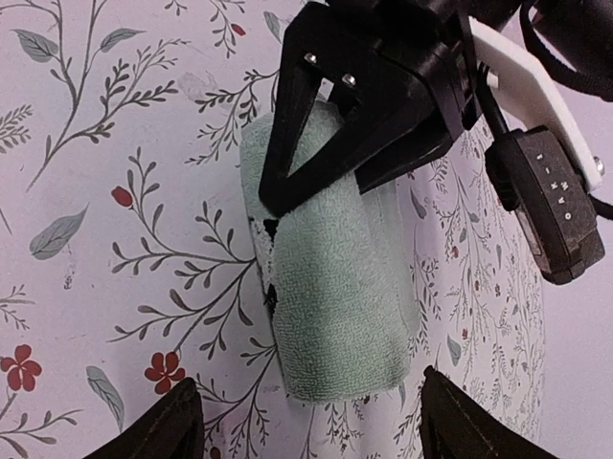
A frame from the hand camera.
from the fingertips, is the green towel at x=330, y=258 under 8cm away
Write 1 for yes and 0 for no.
1
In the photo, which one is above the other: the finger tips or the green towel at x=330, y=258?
the green towel at x=330, y=258
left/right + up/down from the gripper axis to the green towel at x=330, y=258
right: 0.8cm and up: 2.4cm
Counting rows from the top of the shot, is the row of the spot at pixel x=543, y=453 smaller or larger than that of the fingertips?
larger
